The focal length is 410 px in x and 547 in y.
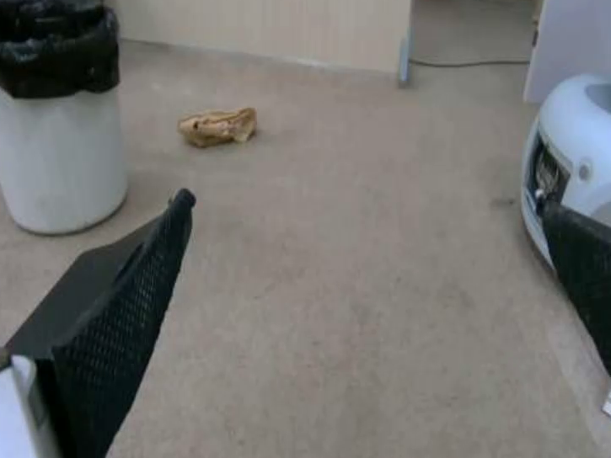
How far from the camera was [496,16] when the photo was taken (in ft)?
9.038

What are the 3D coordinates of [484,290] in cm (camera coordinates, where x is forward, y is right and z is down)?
(67.7, 30.4, 7.9)

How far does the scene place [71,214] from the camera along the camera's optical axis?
2.434 feet

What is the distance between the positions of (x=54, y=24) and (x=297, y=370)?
686 mm

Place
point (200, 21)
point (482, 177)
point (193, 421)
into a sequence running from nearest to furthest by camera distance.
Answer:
point (193, 421) < point (482, 177) < point (200, 21)

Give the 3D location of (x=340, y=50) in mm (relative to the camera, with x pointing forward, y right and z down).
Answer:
(1586, 141, -519)

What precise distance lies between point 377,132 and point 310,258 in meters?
0.527

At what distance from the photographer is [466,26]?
2.423 m

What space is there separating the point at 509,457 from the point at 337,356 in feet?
0.761

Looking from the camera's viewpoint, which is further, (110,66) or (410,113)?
(410,113)

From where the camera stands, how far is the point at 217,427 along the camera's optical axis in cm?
49.3

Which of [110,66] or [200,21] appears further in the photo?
[200,21]

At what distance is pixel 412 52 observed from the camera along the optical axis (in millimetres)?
1846

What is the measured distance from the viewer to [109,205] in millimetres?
795

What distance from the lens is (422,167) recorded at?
3.314ft

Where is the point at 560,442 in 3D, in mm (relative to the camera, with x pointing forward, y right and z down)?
(477, 312, 196)

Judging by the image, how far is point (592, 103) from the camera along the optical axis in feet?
2.085

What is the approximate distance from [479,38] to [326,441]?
219.2 centimetres

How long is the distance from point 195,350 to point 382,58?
1250 millimetres

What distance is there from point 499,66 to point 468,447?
5.389ft

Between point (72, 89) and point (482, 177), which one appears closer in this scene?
point (72, 89)

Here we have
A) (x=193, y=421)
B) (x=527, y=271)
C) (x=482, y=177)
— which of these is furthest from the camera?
(x=482, y=177)

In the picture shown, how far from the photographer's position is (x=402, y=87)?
1.463m
